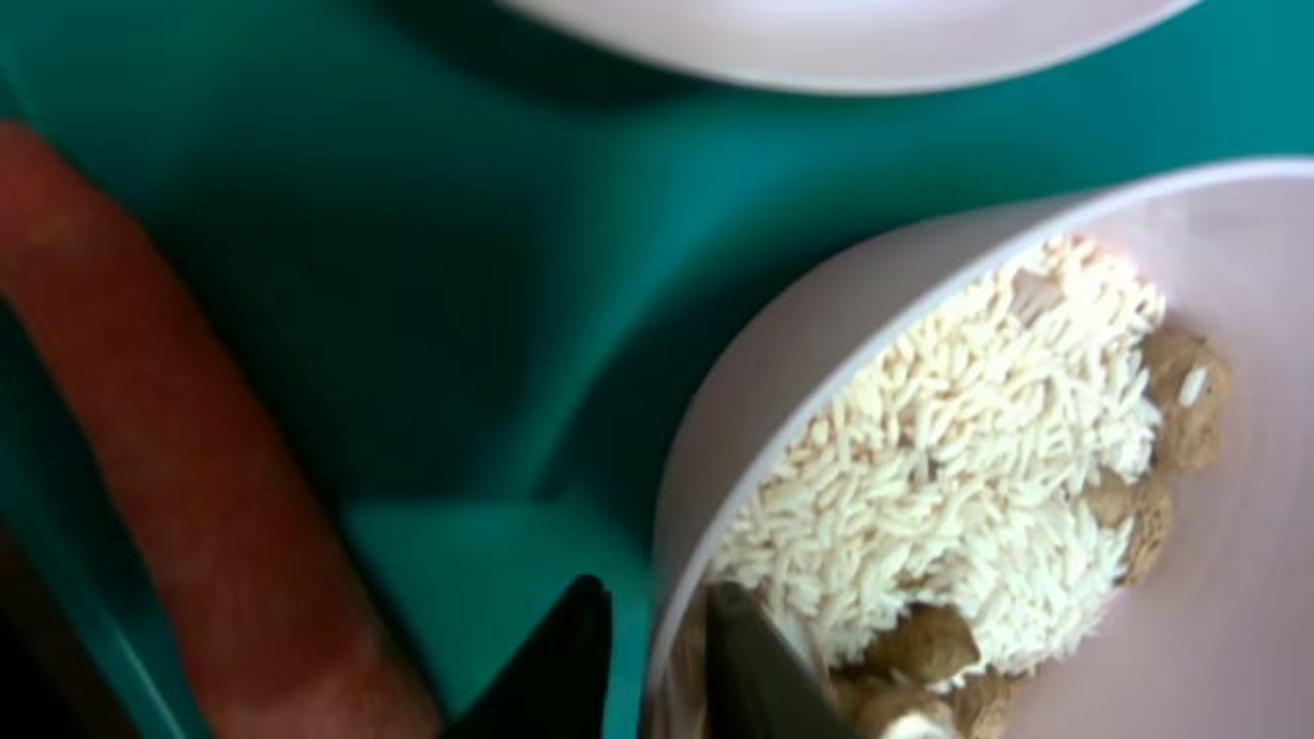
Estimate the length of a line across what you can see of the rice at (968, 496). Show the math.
Actual span ≈ 7.8 cm
Edges: (851, 661), (1130, 270)
Apparent span = √((1130 - 851)² + (661 - 270)²) = 480 px
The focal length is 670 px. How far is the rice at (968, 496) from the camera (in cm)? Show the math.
Depth = focal length × actual span / apparent span = 670 × 7.8 / 480 = 10.9 cm
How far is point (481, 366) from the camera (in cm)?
9.9
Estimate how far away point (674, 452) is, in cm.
10.8
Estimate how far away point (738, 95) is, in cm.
9.3
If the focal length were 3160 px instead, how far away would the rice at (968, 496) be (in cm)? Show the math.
Depth = focal length × actual span / apparent span = 3160 × 7.8 / 480 = 51.4 cm
